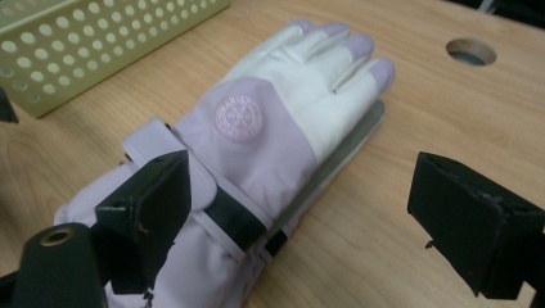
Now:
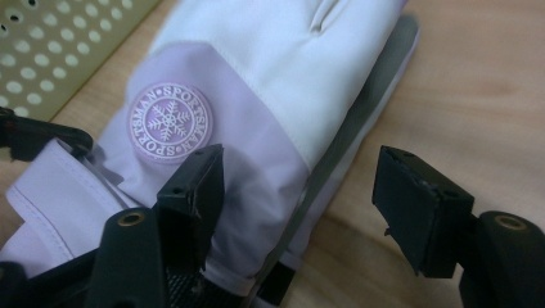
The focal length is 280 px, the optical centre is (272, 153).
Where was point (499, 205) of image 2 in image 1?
[407, 224]
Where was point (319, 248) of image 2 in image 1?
[300, 231]
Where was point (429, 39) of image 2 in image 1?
[389, 118]
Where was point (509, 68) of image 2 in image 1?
[428, 149]
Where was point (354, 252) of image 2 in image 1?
[322, 237]
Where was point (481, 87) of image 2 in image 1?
[411, 156]
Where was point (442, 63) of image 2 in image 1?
[393, 135]
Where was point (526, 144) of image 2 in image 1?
hidden
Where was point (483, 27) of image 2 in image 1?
[419, 120]
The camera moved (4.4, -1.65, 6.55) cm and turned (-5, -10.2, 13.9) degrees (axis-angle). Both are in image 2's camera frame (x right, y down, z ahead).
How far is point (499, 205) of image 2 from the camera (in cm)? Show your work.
In image 1: (407, 224)
Lens distortion: small
Without the rotation = (407, 224) rotated by (5, 10.2, -13.9) degrees = (484, 161)
Disparity in y = 161 - 205 = -44 px
Pixels from centre = 161 - 153 = 8 px
Depth = (focal length × move down - pixels from centre × move ahead) / disparity = (280 × (-1.65) - 8 × 6.55) / (-44) = (-462 - 52.4) / (-44) = -514.4 / (-44) = 11.7 cm
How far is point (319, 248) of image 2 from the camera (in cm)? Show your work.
In image 1: (300, 231)
Lens distortion: small
Without the rotation = (300, 231) rotated by (5, 10.2, -13.9) degrees = (366, 193)
Disparity in y = 193 - 248 = -55 px
Pixels from centre = 193 - 153 = 40 px
Depth = (focal length × move down - pixels from centre × move ahead) / disparity = (280 × (-1.65) - 40 × 6.55) / (-55) = (-462 - 262) / (-55) = -724 / (-55) = 13.2 cm
